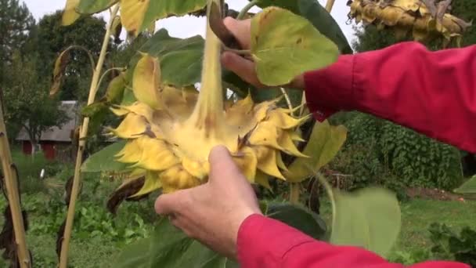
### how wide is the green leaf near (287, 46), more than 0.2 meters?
No

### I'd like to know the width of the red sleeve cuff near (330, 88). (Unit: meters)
0.10 meters

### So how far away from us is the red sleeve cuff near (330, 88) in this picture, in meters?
1.67 meters

